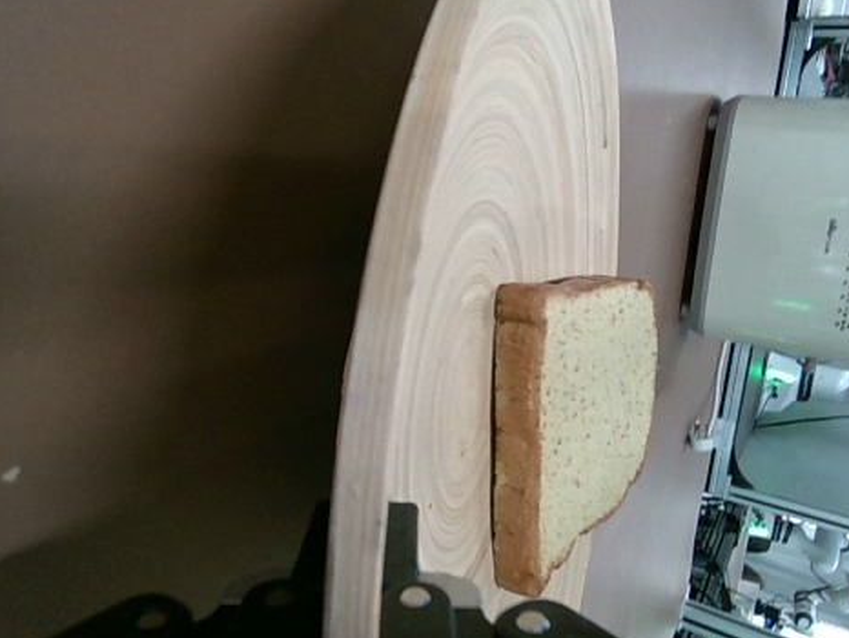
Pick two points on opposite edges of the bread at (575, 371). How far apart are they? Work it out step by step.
Actual span ~ 10.3 cm
Endpoints: (575, 279), (575, 542)
Span in pixels = 542 - 279 = 263 px
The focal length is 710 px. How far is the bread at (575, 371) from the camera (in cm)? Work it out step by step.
Distance = focal length * actual span / span in pixels = 710 * 10.3 / 263 = 27.8 cm
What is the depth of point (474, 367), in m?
0.244
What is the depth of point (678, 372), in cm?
80.1
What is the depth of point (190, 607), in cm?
17.7
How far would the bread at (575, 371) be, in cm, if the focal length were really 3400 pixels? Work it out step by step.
Distance = focal length * actual span / span in pixels = 3400 * 10.3 / 263 = 133.2 cm
